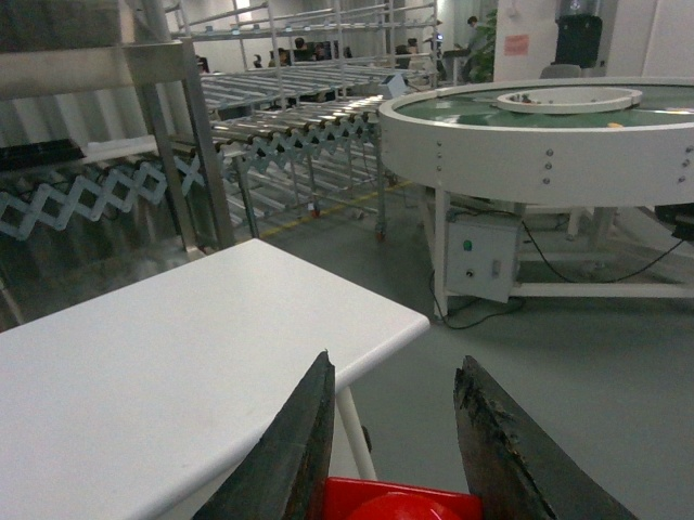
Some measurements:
Camera-to-point at (385, 117) range?
(a) 0.91 meters
(b) 1.86 meters
-> (b)
At what distance from the camera does the point at (402, 315) appear?
(a) 0.33 meters
(b) 1.17 meters
(c) 0.63 meters
-> (c)
Tell me the distance from the camera to the point at (261, 380).
(a) 0.53 meters
(b) 0.32 meters
(c) 1.51 meters
(d) 0.90 meters
-> (a)
what depth is the point at (441, 276) at
(a) 1.81 meters
(b) 3.13 meters
-> (a)
